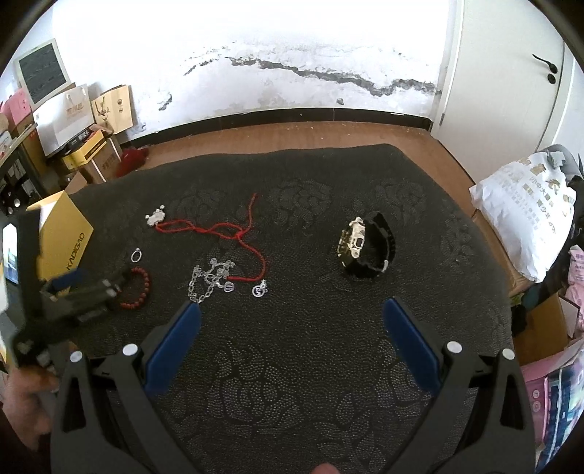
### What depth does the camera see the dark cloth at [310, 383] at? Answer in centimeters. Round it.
Estimated at 18 centimeters.

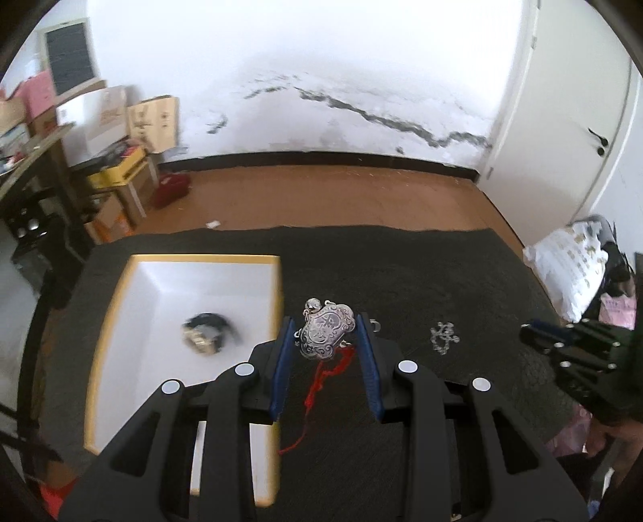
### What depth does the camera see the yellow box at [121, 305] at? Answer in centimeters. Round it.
Estimated at 27 centimeters.

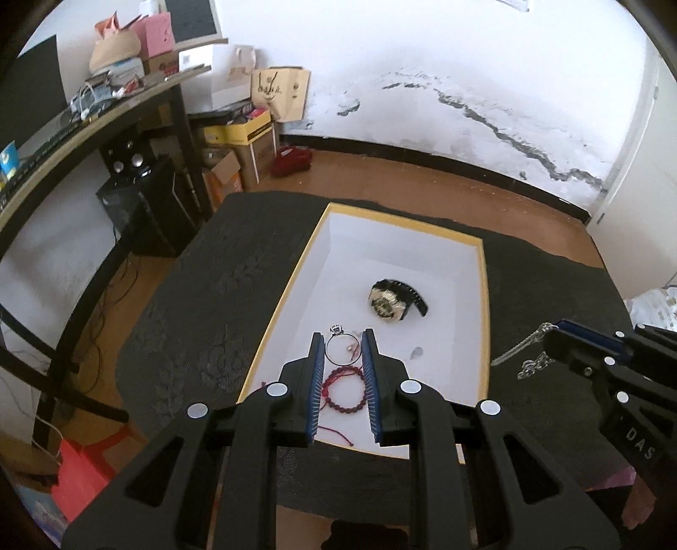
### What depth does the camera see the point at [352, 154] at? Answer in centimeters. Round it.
Estimated at 159 centimeters.

